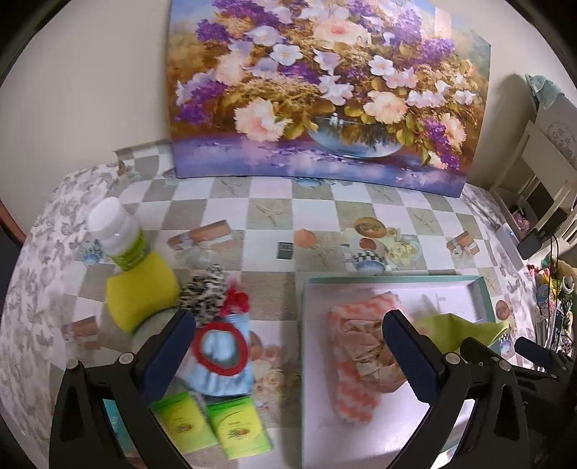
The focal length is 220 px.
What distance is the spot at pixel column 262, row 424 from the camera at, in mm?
160mm
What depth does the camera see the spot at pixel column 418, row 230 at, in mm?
319mm
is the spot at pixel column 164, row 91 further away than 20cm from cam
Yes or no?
Yes
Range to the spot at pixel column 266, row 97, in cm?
27.5cm
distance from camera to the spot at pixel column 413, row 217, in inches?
13.2in
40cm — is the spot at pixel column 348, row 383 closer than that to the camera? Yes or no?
Yes
